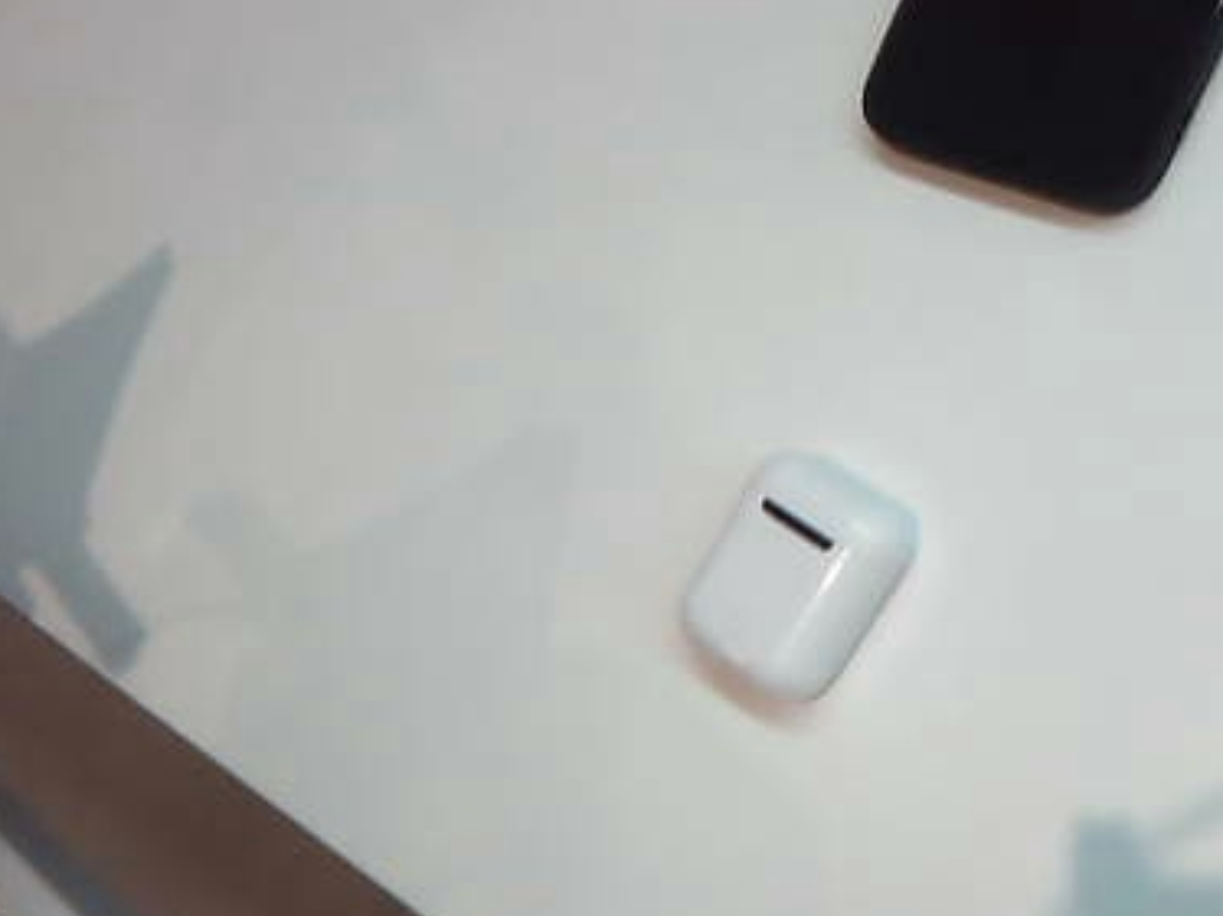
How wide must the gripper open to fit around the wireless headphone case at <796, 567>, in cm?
About 4.4 centimetres
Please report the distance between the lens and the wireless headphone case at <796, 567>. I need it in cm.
About 34.8 centimetres
